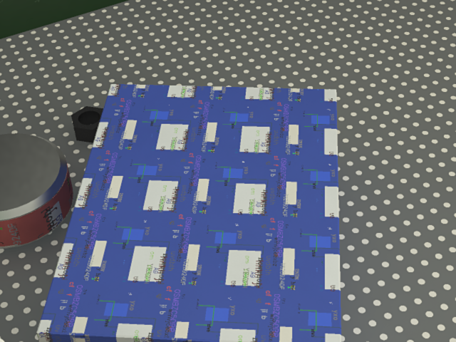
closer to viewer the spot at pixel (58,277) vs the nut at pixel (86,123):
The spot at pixel (58,277).
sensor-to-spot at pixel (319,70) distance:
689 mm.
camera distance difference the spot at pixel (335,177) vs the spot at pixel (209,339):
82 mm.
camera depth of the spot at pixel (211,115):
553 mm.
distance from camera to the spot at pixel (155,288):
448 mm.
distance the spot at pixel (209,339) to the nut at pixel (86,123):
273 mm.
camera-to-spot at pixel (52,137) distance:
638 mm.
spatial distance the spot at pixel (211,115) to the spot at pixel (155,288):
148 mm.
